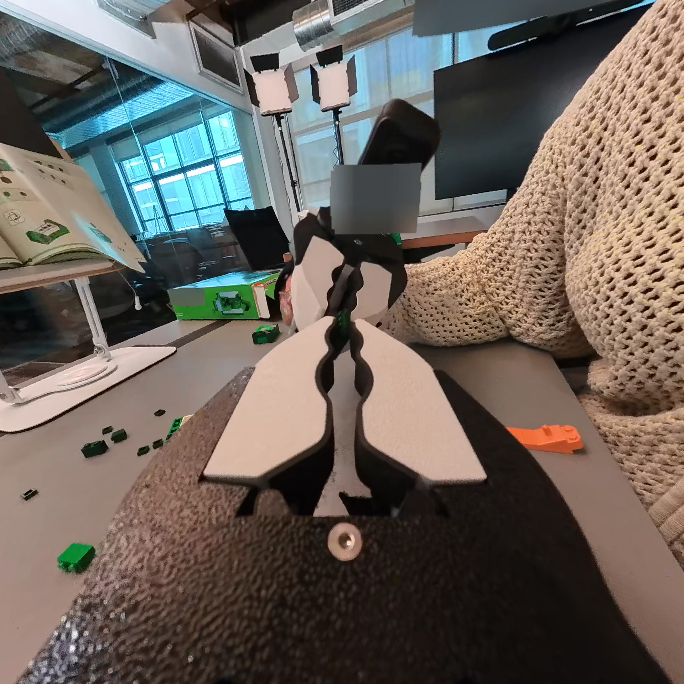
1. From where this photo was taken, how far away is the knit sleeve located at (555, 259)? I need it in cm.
Somewhere near 28.7 cm.
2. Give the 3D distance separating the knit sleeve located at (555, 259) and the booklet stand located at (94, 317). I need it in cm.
roughly 65.6 cm
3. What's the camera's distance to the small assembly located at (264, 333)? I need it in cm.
Close to 47.3 cm.
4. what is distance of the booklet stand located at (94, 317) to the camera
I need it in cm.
I'd say 47.9 cm.
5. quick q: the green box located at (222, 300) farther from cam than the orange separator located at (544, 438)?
Yes
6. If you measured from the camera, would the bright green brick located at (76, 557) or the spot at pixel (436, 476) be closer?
That would be the spot at pixel (436, 476).
